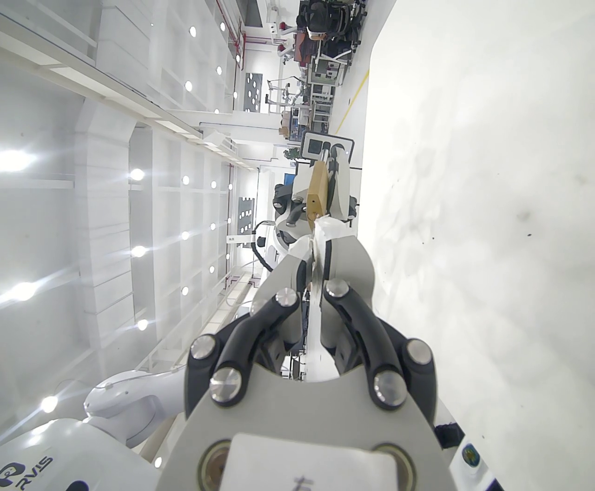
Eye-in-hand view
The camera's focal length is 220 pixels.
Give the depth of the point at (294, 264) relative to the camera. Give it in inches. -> about 4.0 inches
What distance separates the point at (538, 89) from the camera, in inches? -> about 5.3 inches
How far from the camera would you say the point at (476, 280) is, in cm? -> about 18.5 centimeters
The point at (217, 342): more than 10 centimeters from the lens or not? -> no
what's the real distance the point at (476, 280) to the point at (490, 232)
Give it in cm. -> about 4.3 centimeters
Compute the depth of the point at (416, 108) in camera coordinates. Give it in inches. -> about 12.2 inches
